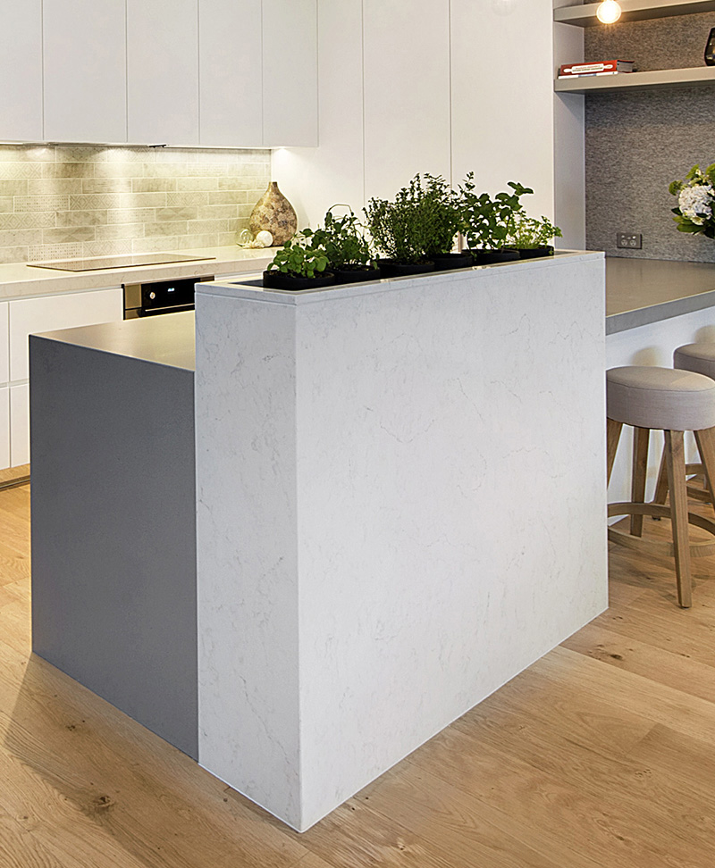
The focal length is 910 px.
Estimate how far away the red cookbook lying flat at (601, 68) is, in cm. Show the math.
Opposite edges: (558, 72), (634, 65)
True size ≈ 34.3 cm
Size in pixels = √((634 − 558)² + (72 − 65)²) = 76 px
Distance from the camera = focal length × true size ÷ size in pixels = 910 × 34.3 ÷ 76 = 410.7 cm
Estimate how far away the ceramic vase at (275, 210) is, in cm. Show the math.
Opposite edges: (280, 191), (252, 234)
True size ≈ 30.7 cm
Size in pixels = √((280 − 252)² + (234 − 191)²) = 51 px
Distance from the camera = focal length × true size ÷ size in pixels = 910 × 30.7 ÷ 51 = 547.8 cm
